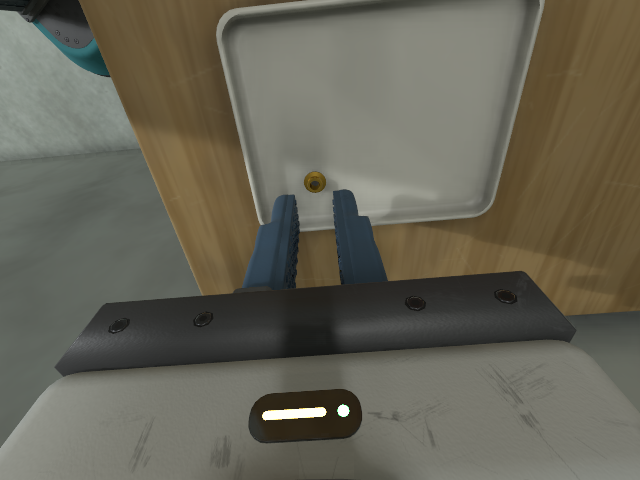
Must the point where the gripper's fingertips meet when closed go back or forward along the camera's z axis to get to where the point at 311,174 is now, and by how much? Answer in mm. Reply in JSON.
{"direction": "forward", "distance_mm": 24}

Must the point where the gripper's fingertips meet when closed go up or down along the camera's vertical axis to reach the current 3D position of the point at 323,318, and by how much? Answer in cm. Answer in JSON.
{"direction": "down", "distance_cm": 3.5}

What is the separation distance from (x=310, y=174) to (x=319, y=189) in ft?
0.04

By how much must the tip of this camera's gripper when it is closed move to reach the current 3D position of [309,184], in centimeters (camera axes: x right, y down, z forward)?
(-0.4, -1.7, 2.4)

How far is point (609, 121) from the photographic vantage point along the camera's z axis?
0.18 m

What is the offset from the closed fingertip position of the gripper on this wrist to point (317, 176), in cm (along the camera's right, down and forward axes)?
(0.1, -2.3, 2.5)

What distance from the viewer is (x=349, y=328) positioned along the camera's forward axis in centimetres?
6.7

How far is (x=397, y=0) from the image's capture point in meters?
0.14

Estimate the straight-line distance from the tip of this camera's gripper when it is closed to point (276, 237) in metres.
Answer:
0.05

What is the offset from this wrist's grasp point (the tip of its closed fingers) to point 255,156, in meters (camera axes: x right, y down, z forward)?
(-0.036, -0.033, 0.018)

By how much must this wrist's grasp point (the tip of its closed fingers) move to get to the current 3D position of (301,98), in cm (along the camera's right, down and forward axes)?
(-0.8, -6.0, 0.2)

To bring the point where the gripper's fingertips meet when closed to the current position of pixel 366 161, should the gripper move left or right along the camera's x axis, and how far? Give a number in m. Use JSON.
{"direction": "right", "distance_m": 0.031}

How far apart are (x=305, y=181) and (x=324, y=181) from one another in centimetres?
1.2

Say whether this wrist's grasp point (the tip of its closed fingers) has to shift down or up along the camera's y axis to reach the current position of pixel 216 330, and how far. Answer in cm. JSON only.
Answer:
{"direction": "down", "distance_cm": 3.8}

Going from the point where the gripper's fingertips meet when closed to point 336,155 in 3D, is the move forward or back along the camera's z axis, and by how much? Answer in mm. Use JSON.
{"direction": "forward", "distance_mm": 19}

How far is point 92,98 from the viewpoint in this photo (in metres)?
0.89

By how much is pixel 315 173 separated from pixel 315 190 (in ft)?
0.03

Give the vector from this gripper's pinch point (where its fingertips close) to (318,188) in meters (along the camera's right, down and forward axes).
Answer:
(0.001, -0.015, 0.025)

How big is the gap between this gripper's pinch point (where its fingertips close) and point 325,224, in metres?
0.04

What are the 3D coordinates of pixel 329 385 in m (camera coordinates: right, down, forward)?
(0.002, 0.027, 0.055)
